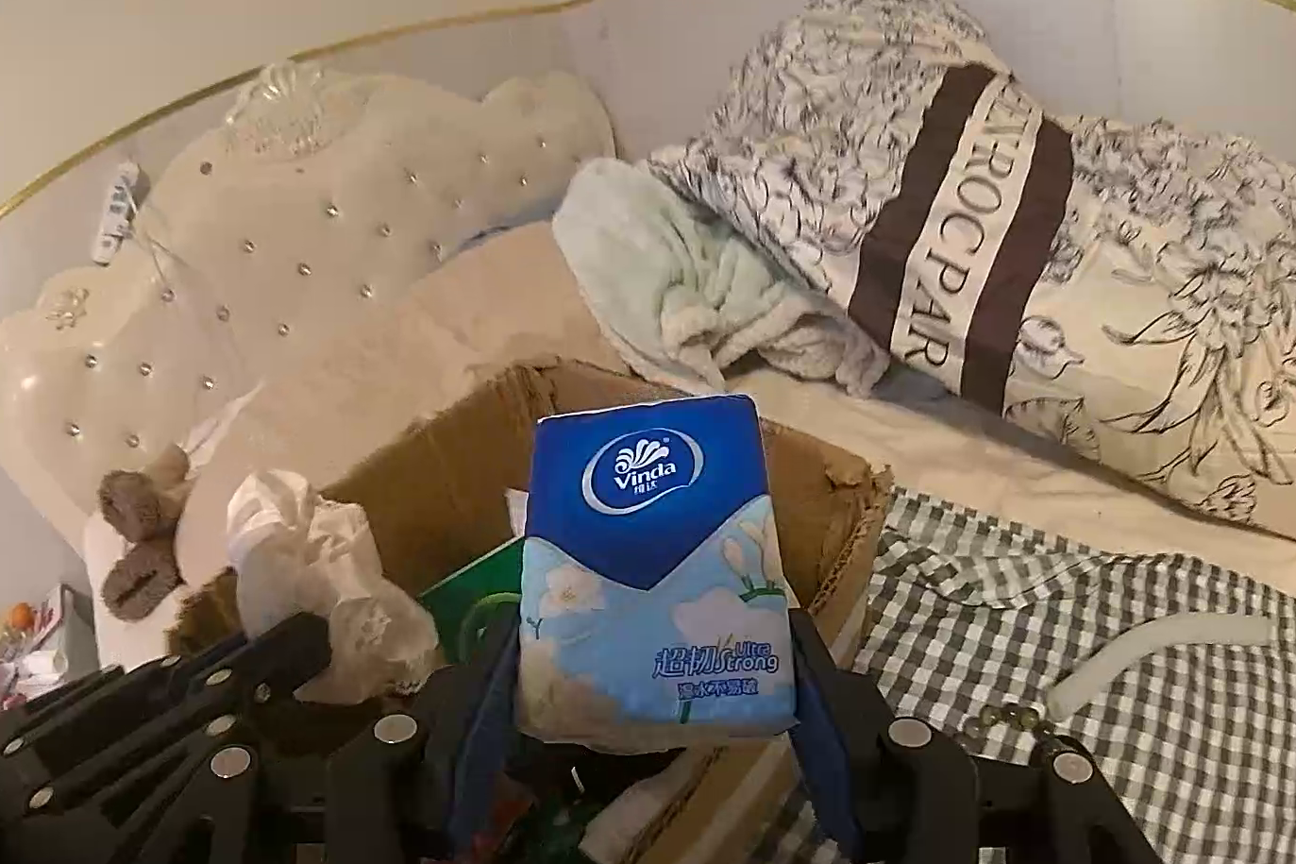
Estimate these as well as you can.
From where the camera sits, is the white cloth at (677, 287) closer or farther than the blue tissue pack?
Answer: Farther.
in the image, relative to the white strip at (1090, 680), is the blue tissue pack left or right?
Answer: Left.
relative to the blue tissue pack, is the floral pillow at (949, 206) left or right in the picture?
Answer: Right.
